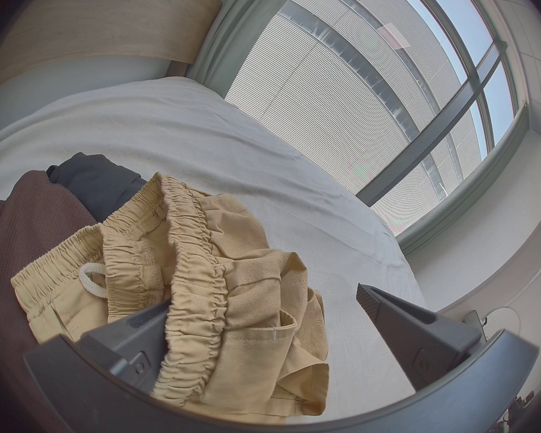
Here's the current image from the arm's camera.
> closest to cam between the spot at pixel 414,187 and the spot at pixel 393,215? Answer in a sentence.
It's the spot at pixel 414,187.
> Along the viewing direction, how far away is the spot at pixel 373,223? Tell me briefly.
Maybe 96.3 cm.
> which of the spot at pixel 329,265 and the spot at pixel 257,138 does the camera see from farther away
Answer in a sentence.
The spot at pixel 257,138 is the more distant one.
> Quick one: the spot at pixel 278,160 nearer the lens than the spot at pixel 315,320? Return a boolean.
False
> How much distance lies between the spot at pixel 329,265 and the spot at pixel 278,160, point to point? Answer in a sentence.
I'd say 42.9 cm.
